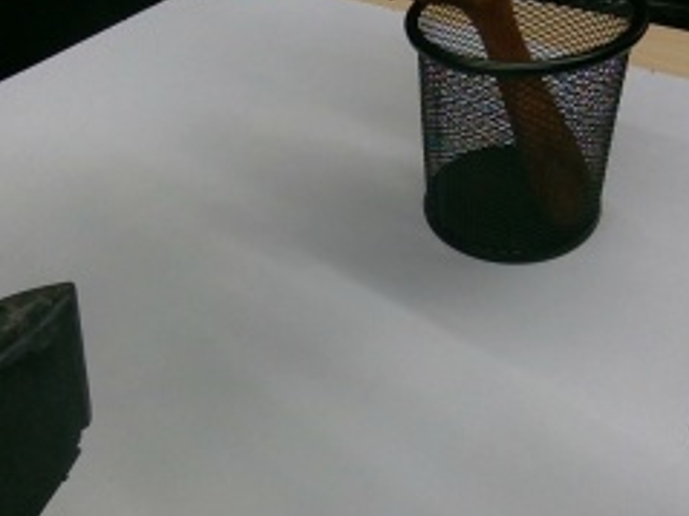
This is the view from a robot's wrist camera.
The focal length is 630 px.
Which one is closer to the lens, the spot at (304, 425) or the spot at (312, 110), in this image?
Answer: spot at (304, 425)
Which one is closer to the lens, the spot at (439, 321) or the spot at (503, 430), in this image?
Answer: spot at (503, 430)
Which one is closer to the lens, the spot at (428, 309) or the spot at (673, 38), in this image?
Answer: spot at (428, 309)
does the spot at (534, 157) exceed 13 cm in distance from the camera
Answer: Yes
dist the spot at (304, 425) to the spot at (428, 309)? Measure in centimeters. No need to be exact. Just the number.
Answer: 7
Please give distance of the spot at (503, 430) from the spot at (534, 157). Measure in centimeters. No need to be exact. Just the number.
Answer: 10
